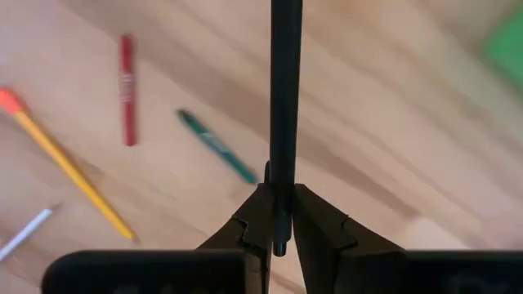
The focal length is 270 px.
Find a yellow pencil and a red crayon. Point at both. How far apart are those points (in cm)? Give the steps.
Yellow pencil: pixel (31, 127), depth ≈ 22.7 cm
Red crayon: pixel (127, 82), depth ≈ 21.2 cm
Difference across the image ≈ 9.8 cm
Depth difference = 22.7 − 21.2 = 1.5 cm
Total distance = √(difference across the image² + depth difference²) = √(9.8² + 1.5²) = 9.9 cm
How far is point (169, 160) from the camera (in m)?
0.234
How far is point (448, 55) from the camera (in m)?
0.192
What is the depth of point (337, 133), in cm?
21.6
